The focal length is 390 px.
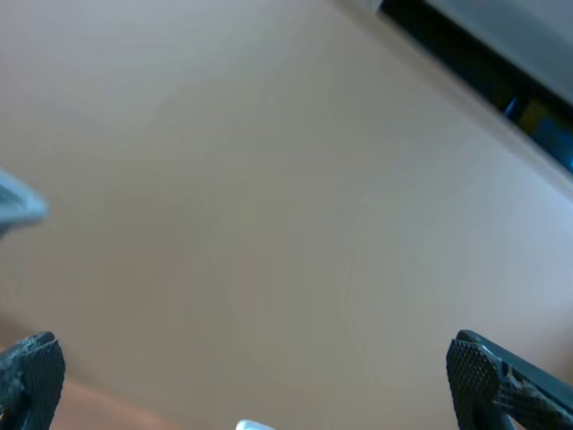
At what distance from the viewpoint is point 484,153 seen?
72.1 centimetres

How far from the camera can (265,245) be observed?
643mm

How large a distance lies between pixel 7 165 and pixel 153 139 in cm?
21.1

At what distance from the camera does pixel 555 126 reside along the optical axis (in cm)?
110.8

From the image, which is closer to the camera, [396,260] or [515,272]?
[396,260]

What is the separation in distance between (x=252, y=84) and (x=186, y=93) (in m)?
0.103

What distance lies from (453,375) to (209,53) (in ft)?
1.916

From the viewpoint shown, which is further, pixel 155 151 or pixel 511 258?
pixel 511 258

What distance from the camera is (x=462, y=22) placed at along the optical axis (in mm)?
980

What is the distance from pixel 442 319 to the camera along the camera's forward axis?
2.451 ft

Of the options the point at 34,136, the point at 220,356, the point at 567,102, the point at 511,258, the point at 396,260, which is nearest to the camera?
the point at 34,136

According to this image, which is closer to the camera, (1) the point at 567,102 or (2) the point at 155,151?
(2) the point at 155,151

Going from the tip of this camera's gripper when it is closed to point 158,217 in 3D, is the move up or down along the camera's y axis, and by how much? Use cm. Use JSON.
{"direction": "up", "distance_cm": 2.9}

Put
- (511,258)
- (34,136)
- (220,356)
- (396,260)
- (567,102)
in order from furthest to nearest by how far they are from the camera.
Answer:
(567,102) → (511,258) → (396,260) → (220,356) → (34,136)

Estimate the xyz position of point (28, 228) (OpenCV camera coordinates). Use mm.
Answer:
(-385, 21, 548)

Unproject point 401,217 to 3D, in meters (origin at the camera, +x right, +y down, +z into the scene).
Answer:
(0.201, 0.005, 0.698)

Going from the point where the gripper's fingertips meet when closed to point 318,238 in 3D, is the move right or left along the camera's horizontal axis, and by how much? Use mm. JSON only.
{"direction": "right", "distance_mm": 60}

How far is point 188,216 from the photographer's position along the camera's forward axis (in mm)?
605

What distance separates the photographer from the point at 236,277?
0.637 meters

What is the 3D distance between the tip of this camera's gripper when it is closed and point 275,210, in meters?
0.546

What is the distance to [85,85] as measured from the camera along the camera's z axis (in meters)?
0.543

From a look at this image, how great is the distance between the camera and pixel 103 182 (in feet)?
1.860

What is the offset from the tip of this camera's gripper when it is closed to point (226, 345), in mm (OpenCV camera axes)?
(-95, 187, 552)

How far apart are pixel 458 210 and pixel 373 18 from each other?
1.201 feet

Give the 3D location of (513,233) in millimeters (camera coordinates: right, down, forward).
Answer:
(428, 35, 760)

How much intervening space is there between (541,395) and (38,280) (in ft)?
2.137

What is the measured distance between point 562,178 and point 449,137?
0.256 meters
